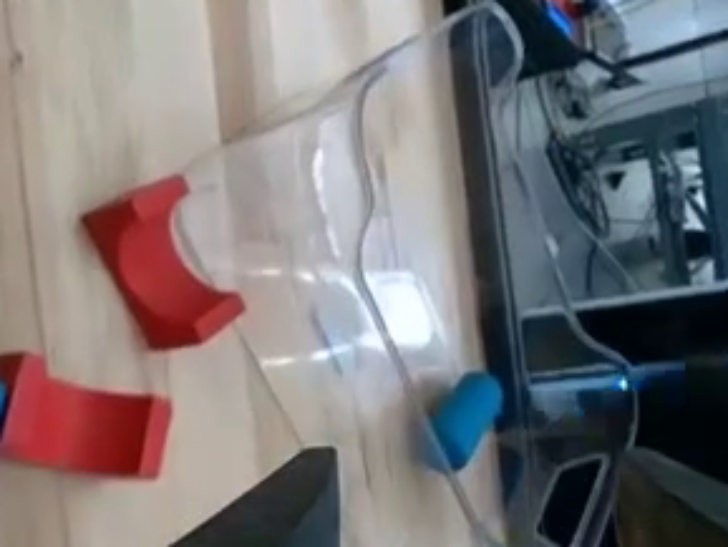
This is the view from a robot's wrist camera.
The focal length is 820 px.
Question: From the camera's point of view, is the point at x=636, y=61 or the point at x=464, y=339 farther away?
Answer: The point at x=636, y=61

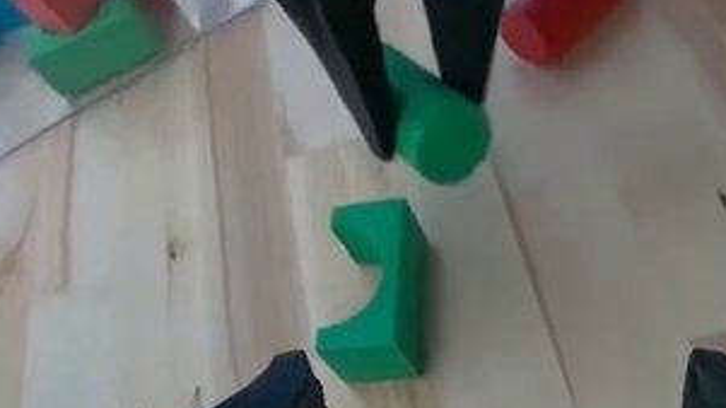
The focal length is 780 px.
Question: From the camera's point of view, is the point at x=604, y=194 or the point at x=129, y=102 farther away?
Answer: The point at x=129, y=102

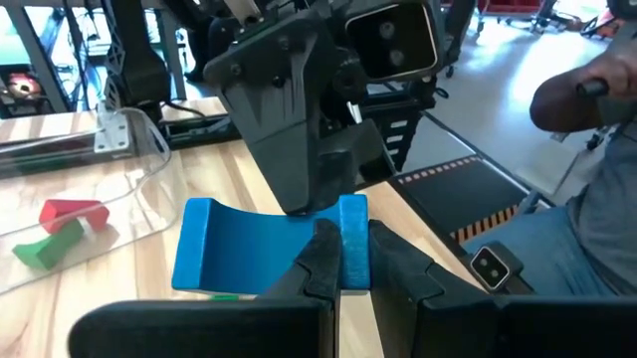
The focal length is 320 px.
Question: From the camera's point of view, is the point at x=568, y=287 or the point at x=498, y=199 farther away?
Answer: The point at x=498, y=199

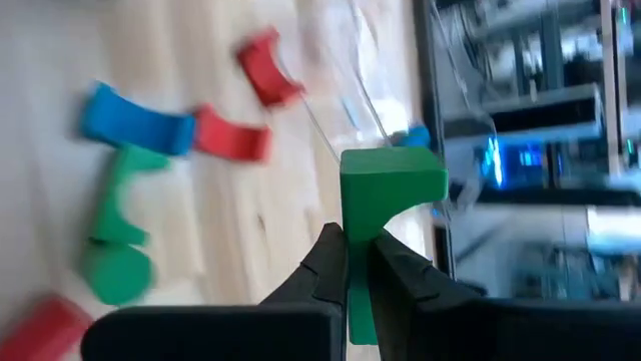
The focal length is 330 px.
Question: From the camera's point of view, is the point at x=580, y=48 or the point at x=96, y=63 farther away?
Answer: The point at x=580, y=48

